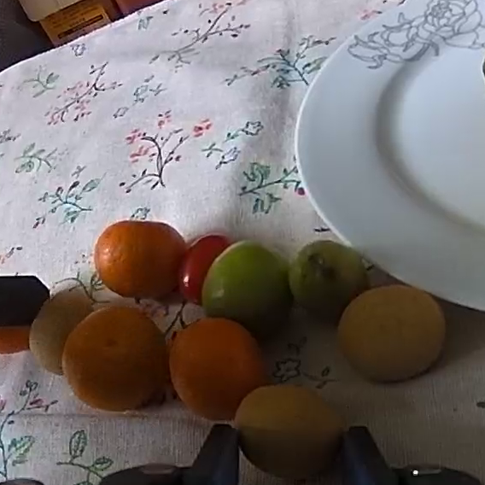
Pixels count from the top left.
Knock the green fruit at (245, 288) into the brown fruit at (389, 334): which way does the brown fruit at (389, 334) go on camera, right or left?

right

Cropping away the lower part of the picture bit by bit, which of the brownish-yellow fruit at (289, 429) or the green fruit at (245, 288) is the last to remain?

the green fruit

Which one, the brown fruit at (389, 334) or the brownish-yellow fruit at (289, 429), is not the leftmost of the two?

the brown fruit

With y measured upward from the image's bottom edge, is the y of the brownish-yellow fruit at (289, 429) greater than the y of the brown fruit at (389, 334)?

no

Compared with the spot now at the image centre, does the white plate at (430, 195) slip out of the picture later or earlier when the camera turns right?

later

